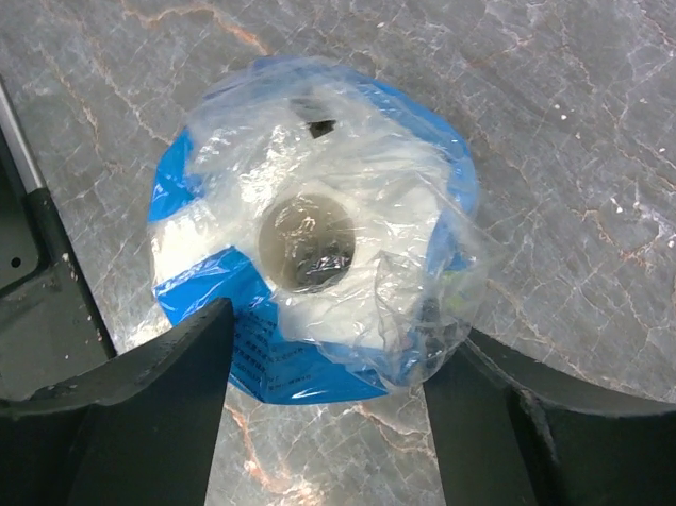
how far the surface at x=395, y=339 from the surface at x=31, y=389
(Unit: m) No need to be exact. 0.24 m
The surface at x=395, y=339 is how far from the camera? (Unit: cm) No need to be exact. 12 cm
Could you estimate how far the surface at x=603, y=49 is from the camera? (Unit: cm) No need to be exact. 27 cm
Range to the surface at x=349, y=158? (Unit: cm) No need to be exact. 13 cm
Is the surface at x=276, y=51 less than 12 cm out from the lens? No
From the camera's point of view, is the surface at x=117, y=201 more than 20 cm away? Yes
